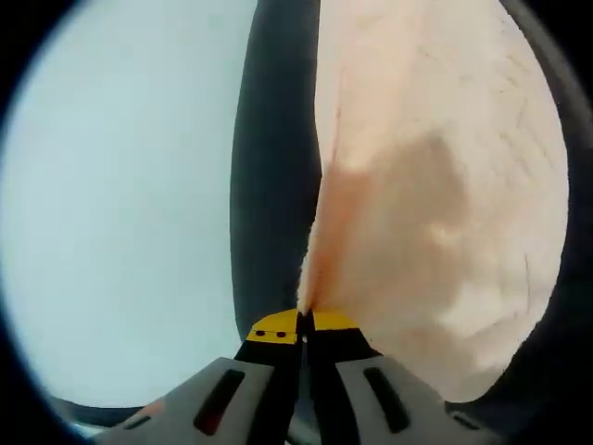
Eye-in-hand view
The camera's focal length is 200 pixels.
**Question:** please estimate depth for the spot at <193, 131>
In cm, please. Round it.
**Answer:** Around 25 centimeters.

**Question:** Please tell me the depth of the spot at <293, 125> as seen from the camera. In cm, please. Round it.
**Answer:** Depth: 18 centimeters.

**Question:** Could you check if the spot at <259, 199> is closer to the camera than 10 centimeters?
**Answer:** Nope.

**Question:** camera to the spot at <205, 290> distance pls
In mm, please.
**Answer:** It's 318 millimeters away.

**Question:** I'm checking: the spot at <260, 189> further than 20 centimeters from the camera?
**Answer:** Yep.

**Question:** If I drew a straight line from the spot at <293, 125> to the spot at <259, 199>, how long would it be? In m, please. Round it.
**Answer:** My estimate is 0.10 meters.

